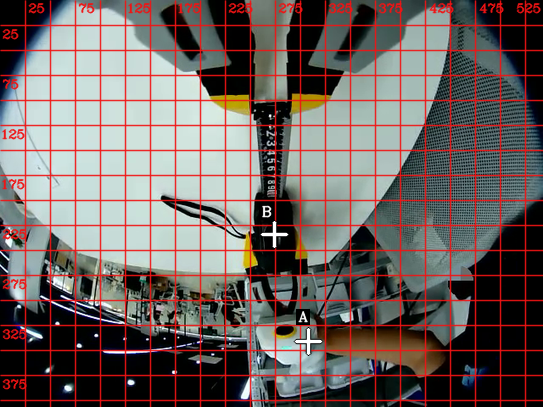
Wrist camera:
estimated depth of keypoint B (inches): 7.3
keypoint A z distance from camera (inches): 6.0
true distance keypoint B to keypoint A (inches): 5.4
